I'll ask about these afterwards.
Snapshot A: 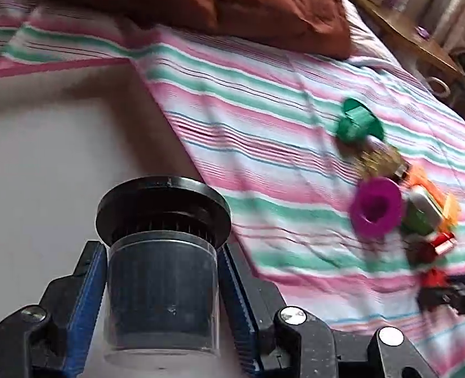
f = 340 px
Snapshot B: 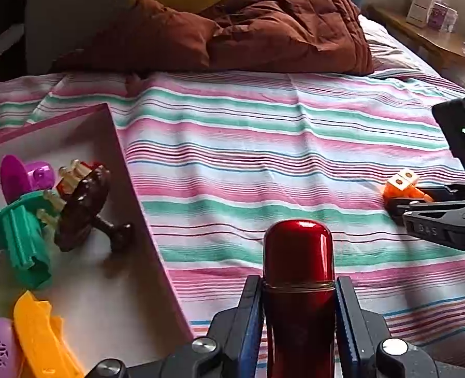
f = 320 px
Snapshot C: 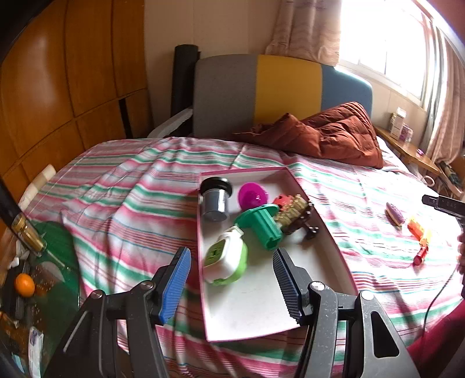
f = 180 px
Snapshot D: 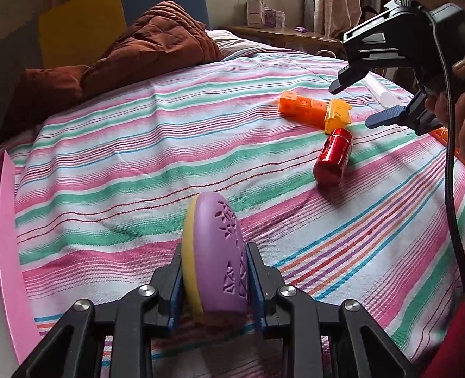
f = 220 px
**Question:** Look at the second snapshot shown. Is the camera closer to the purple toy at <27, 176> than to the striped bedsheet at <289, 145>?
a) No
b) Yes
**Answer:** b) Yes

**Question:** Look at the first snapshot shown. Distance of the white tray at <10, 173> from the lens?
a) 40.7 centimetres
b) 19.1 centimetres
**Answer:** b) 19.1 centimetres

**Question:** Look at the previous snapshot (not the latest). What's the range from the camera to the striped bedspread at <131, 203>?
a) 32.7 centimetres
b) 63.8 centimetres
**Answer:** a) 32.7 centimetres

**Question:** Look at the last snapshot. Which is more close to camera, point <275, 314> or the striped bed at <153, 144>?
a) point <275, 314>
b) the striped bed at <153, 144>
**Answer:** a) point <275, 314>

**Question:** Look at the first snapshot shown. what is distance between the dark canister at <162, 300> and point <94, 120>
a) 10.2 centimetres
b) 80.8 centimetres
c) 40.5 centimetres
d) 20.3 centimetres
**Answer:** d) 20.3 centimetres

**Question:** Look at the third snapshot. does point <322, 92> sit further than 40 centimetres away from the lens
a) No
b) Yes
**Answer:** b) Yes

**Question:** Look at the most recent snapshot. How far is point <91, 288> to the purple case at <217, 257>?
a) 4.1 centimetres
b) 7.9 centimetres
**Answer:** b) 7.9 centimetres

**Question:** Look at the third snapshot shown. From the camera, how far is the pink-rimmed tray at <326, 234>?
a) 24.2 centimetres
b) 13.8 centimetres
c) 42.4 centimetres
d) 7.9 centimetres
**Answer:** a) 24.2 centimetres

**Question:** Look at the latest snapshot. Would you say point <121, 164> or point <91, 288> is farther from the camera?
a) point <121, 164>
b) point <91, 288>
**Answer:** a) point <121, 164>

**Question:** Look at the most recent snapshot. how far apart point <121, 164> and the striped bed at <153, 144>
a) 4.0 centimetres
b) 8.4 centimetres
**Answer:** a) 4.0 centimetres

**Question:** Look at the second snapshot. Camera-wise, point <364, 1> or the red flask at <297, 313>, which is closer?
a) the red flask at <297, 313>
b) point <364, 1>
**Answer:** a) the red flask at <297, 313>

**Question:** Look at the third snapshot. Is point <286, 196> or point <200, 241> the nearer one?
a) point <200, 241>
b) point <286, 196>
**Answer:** a) point <200, 241>

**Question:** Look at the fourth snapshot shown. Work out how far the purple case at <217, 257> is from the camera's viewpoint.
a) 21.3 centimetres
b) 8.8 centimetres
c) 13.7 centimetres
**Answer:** b) 8.8 centimetres

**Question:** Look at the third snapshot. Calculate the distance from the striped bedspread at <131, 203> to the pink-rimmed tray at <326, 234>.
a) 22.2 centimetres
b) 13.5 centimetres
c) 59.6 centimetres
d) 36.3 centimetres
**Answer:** d) 36.3 centimetres

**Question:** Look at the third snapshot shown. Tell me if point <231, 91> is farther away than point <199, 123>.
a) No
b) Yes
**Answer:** a) No

